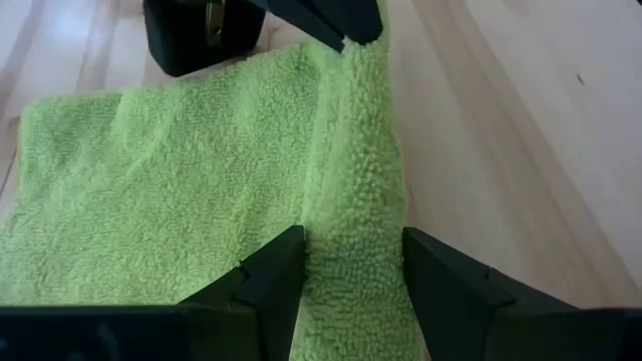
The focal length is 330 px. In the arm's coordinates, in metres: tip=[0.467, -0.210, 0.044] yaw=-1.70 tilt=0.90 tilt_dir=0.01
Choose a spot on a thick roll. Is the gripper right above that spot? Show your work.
Thick roll: at (353, 191)
Where the gripper would land: (353, 241)
Gap right in the picture ≈ 0.002 m
Gap up in the picture ≈ 0.012 m
Picture right, in the arm's axes = (cos(yaw), sin(yaw)) = (cos(-1.70), sin(-1.70)) = (-0.129, -0.992)
Picture up, in the arm's axes = (-sin(yaw), cos(yaw)) = (0.992, -0.129)
Move = gap right × picture right + gap up × picture up = 0.002 × (-0.129, -0.992) + 0.012 × (0.992, -0.129) = (0.012, -0.004) m
New position = tip + move = (0.467, -0.210) + (0.012, -0.004) = (0.479, -0.214) m
Length of the move = √(0.012² + (-0.004)²) = 0.013 m
Lined up (within 0.02 m)? 0.013 < 0.02, so yes
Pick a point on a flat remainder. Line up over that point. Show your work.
Flat remainder: at (150, 191)
Where the gripper would land: (353, 241)
Gap right in the picture ≈ -0.105 m
Gap up in the picture ≈ 0.043 m
Picture right, in the arm's axes = (cos(yaw), sin(yaw)) = (cos(-1.70), sin(-1.70)) = (-0.129, -0.992)
Picture up, in the arm's axes = (-sin(yaw), cos(yaw)) = (0.992, -0.129)
Move = gap right × picture right + gap up × picture up = -0.105 × (-0.129, -0.992) + 0.043 × (0.992, -0.129) = (0.056, 0.099) m
New position = tip + move = (0.467, -0.210) + (0.056, 0.099) = (0.523, -0.111) m
Length of the move = √(0.056² + 0.099²) = 0.114 m
Lined up to begin with (within 0.02 m)? 0.114 ≥ 0.02, so no
